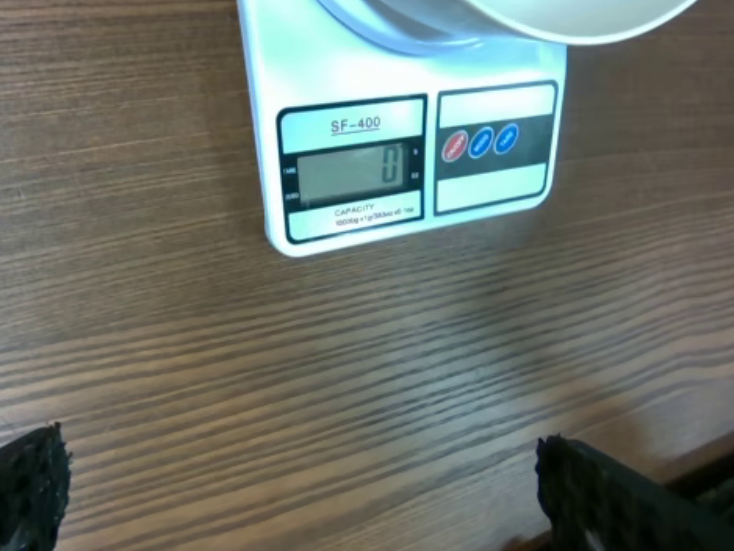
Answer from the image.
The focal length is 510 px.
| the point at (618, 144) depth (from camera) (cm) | 30.7 |
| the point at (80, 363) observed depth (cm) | 20.0 |
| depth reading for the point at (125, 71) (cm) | 18.3 |
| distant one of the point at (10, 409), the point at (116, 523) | point at (116, 523) |
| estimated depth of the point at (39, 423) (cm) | 19.7 |
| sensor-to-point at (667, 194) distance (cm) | 33.6 |
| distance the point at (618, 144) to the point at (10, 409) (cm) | 33.7 |
